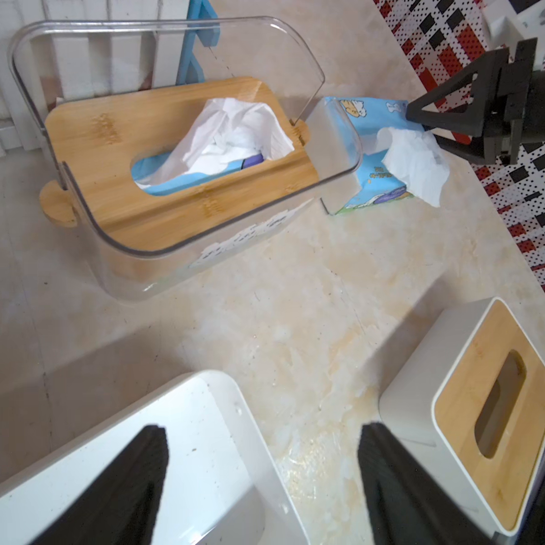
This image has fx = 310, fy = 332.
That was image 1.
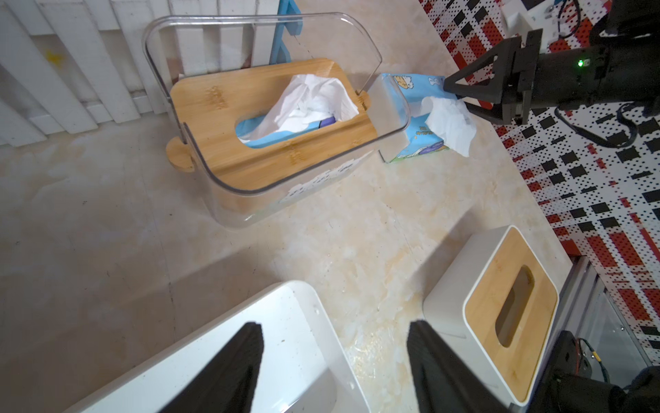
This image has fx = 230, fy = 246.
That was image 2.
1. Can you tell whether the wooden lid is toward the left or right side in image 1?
left
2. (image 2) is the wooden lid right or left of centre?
left
